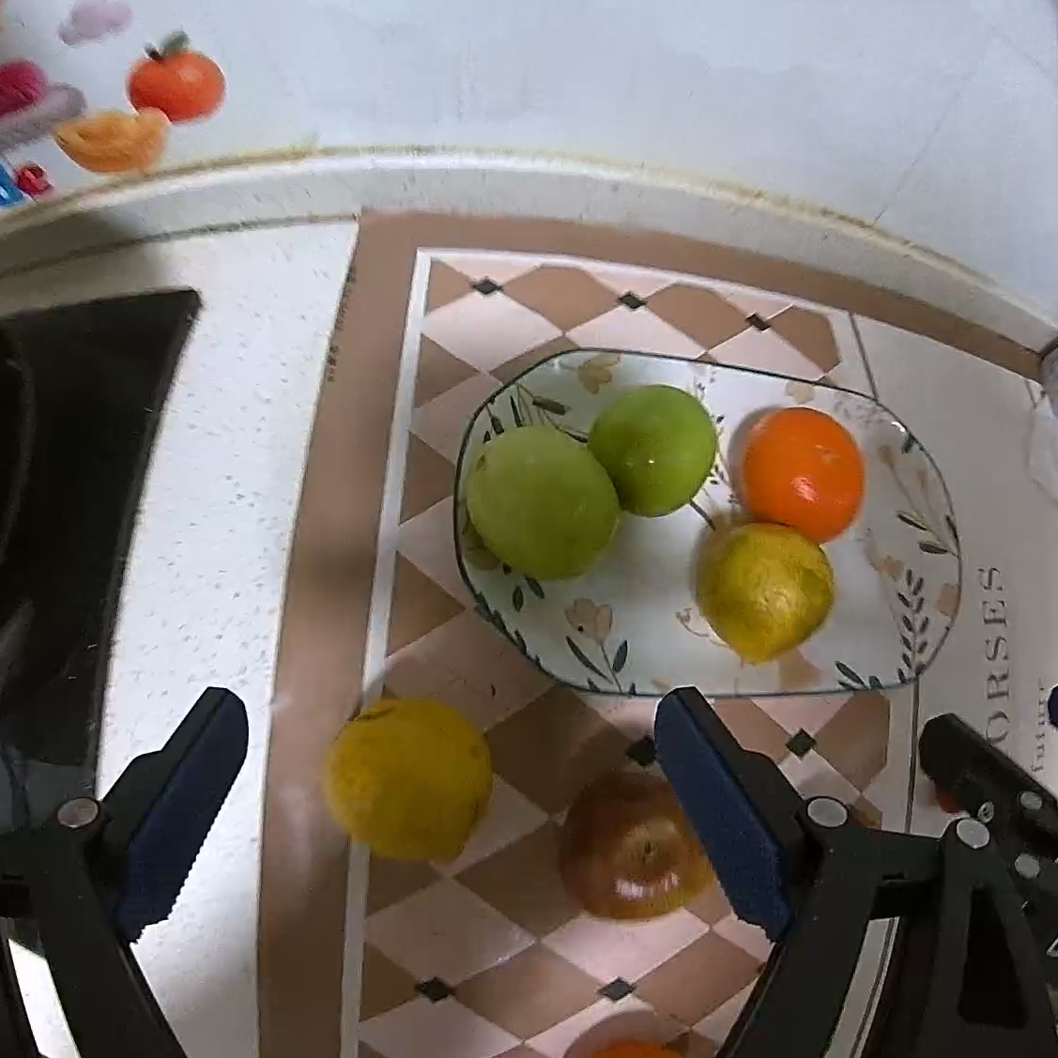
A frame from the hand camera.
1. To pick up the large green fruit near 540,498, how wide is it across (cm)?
5.8 centimetres
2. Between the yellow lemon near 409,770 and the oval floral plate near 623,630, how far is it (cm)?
11.2 centimetres
